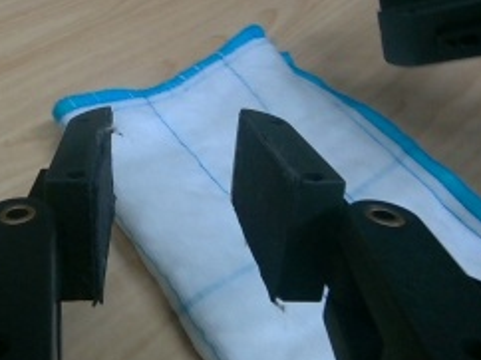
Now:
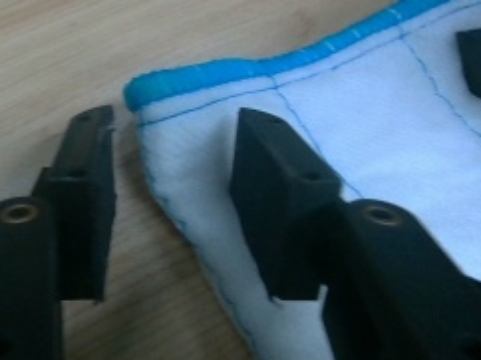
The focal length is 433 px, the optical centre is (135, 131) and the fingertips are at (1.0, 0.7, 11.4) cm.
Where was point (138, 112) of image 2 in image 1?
[62, 125]
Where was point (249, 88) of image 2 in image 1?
[131, 104]
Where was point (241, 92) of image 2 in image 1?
[126, 106]
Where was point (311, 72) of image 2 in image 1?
[171, 93]
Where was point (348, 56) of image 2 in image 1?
[194, 81]
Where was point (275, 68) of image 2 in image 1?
[148, 92]
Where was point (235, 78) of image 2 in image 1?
[121, 98]
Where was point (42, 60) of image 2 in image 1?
[2, 102]
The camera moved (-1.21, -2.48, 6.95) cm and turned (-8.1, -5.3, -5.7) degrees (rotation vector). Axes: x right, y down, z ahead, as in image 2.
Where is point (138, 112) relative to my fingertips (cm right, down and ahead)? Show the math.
In image 1: (62, 125)
Lens distortion: small
With the camera's turn undone = (62, 125) rotated by (8.1, 5.3, 5.7) degrees = (106, 58)
Parallax in y = 58 − 112 = -54 px
Pixels from centre = 58 − 131 = -73 px
Depth = (focal length × move down − pixels from centre × move ahead) / parallax = (433 × (-2.48) − (-73) × 6.95) / (-54) = (-1073.84 − (-507.35)) / (-54) = -566.49 / (-54) = 10.5 cm
Right of the camera = (x − centre x) × depth / focal length = (138 − 135) × 10.5 / 433 = 0.1 cm
Down from the camera = (y − centre y) × depth / focal length = (112 − 131) × 10.5 / 433 = -0.5 cm
Offset = (right, down, depth) − fingertips = (0.1, -0.5, 10.5) − (1.0, 0.7, 11.4) = (-0.9, -1.2, -0.9) cm
Would the fingertips close on that exact spot? maybe
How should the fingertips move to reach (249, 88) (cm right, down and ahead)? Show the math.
In image 1: (131, 104)
Lens distortion: small
With the camera's turn undone = (131, 104) rotated by (8.1, 5.3, 5.7) degrees = (177, 43)
Parallax in x = 177 − 249 = -72 px
Pixels from centre = 177 − 135 = 42 px
Depth = (focal length × move right − pixels from centre × move ahead) / parallax = (433 × (-1.21) − 42 × 6.95) / (-72) = (-523.93 − 291.9) / (-72) = -815.83 / (-72) = 11.3 cm
Right of the camera = (x − centre x) × depth / focal length = (249 − 135) × 11.3 / 433 = 3.0 cm
Down from the camera = (y − centre y) × depth / focal length = (88 − 131) × 11.3 / 433 = -1.1 cm
Offset = (right, down, depth) − fingertips = (3.0, -1.1, 11.3) − (1.0, 0.7, 11.4) = (2.0, -1.8, -0.1) cm
Would the fingertips close on that exact spot? no
